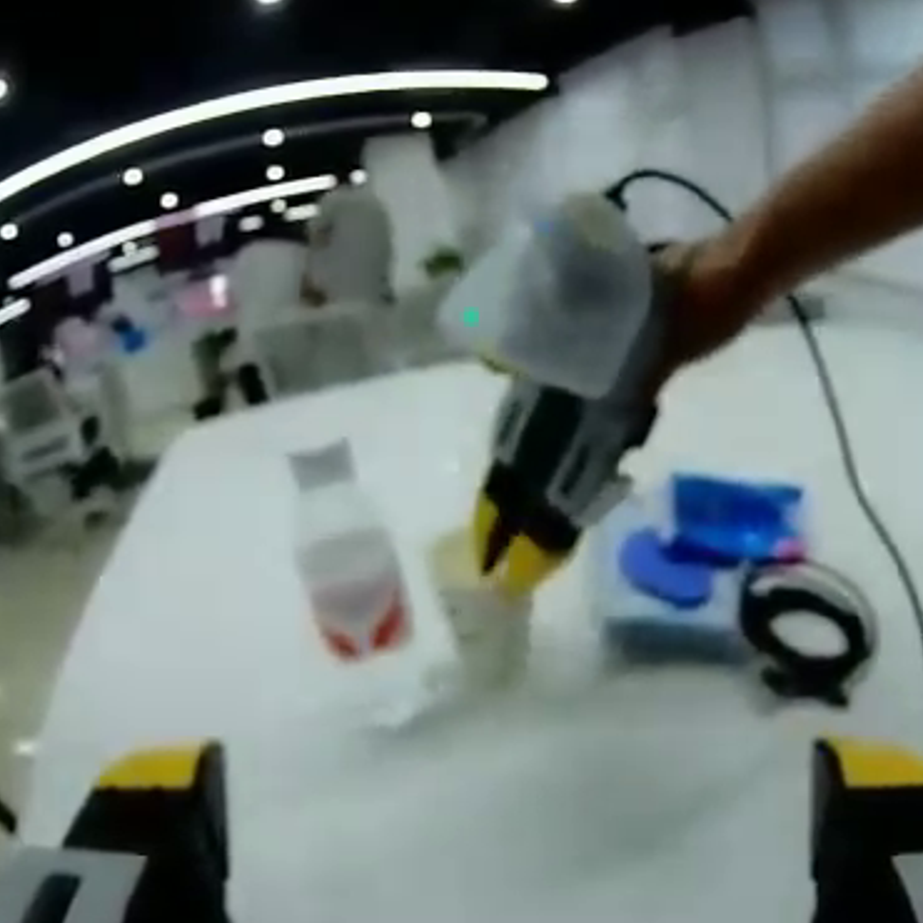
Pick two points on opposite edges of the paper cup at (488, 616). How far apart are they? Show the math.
Real size ≈ 10.0 cm
Opposite edges: (462, 528), (508, 679)
Size in the image = sqrt((508 - 462)^2 + (679 - 528)^2) = 158 px
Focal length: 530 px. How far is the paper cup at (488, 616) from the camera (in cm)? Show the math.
Distance from the camera = focal length * real size / size in the image = 530 * 10.0 / 158 = 33.5 cm
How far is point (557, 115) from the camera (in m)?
3.687
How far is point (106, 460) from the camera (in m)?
2.365
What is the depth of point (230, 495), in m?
0.639
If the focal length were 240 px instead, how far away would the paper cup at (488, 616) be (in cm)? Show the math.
Distance from the camera = focal length * real size / size in the image = 240 * 10.0 / 158 = 15.2 cm
